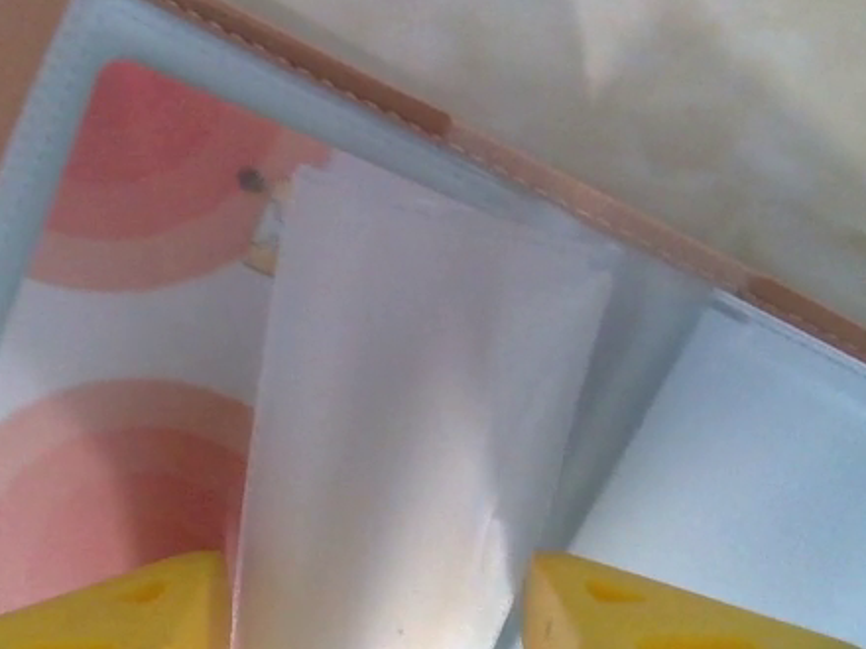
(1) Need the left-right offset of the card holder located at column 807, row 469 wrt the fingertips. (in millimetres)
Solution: right by 55 millimetres
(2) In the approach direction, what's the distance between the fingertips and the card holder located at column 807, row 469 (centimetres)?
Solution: 1.1 centimetres
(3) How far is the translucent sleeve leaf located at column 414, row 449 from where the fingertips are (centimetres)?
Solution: 1.9 centimetres
